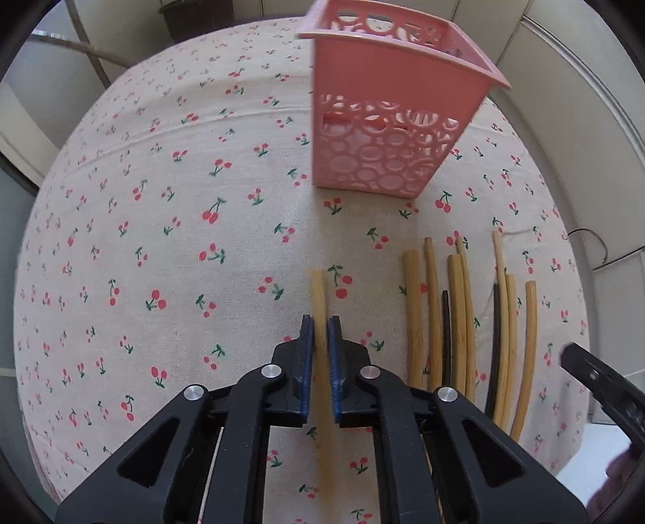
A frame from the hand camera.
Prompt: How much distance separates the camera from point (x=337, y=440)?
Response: 10.8 cm

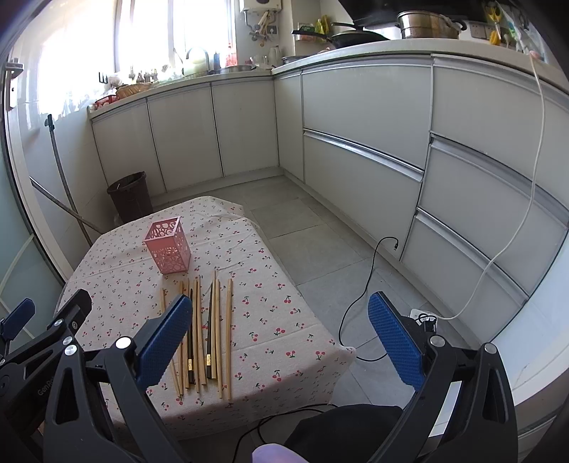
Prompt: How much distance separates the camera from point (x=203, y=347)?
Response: 30.5 cm

